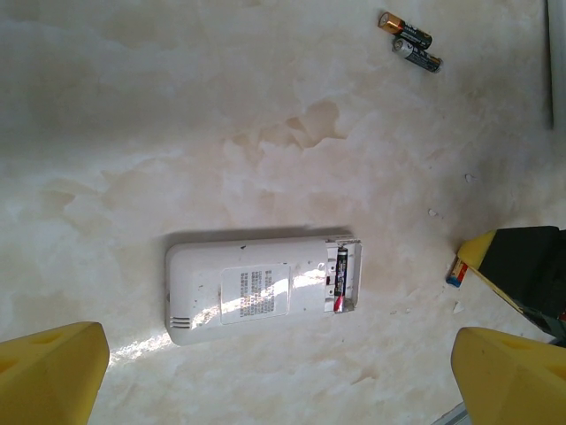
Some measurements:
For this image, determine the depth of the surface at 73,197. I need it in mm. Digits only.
164

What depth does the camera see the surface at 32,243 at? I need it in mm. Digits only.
159

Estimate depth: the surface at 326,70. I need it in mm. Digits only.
219

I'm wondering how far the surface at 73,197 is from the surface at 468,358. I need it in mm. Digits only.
170

